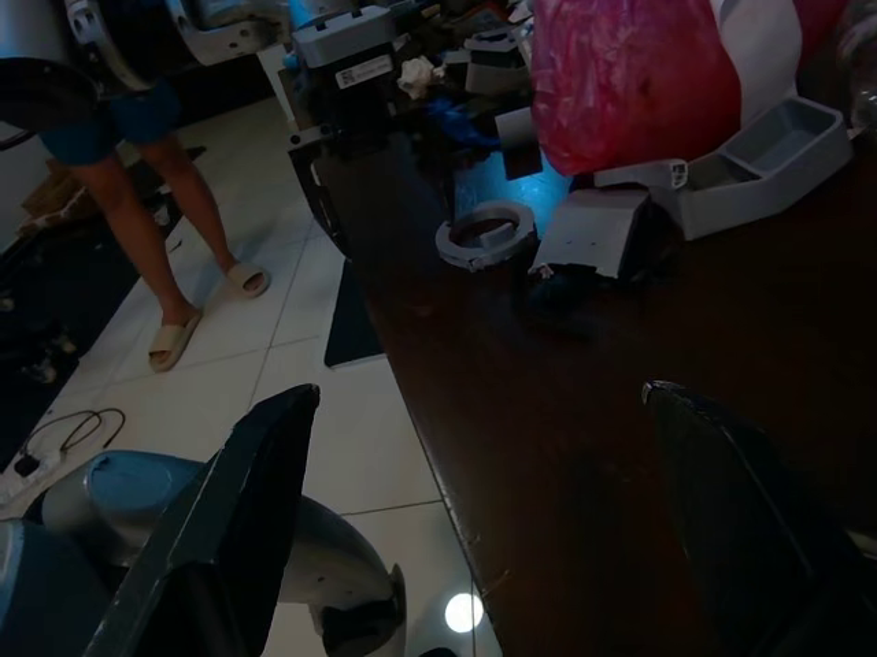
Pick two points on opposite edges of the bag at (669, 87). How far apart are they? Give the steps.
Physical size ≈ 16.1 cm
Endpoints: (535, 87), (792, 87)
Size in pixels = 792 - 535 = 257 px
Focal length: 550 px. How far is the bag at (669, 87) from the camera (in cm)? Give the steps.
Distance = focal length · physical size / size in pixels = 550 · 16.1 / 257 = 34.5 cm
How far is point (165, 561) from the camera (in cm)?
6.4
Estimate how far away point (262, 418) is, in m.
0.091
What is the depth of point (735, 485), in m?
0.078
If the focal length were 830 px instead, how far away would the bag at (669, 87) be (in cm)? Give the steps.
Distance = focal length · physical size / size in pixels = 830 · 16.1 / 257 = 52.0 cm
